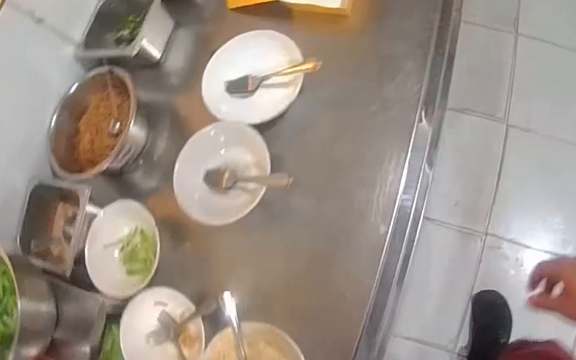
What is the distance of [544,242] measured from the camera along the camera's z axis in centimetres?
129.6

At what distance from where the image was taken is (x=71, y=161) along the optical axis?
79.1cm

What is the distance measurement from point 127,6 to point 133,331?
0.637 metres

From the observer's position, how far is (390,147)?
0.658 m

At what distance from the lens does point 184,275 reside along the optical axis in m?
0.710

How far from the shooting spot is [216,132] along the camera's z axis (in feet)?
2.224

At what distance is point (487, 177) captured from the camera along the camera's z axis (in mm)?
1373

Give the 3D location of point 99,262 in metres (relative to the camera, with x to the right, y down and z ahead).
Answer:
(-0.325, 0.134, 0.718)

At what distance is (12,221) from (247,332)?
49.1cm

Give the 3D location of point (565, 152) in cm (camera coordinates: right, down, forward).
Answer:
(96.5, -14.0, 135.4)

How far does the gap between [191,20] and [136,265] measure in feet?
1.631

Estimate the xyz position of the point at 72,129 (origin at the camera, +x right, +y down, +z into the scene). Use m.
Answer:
(-0.415, -0.114, 0.804)

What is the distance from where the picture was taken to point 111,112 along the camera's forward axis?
2.558ft

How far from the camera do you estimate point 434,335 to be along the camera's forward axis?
129.6 cm

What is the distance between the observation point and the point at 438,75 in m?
0.947
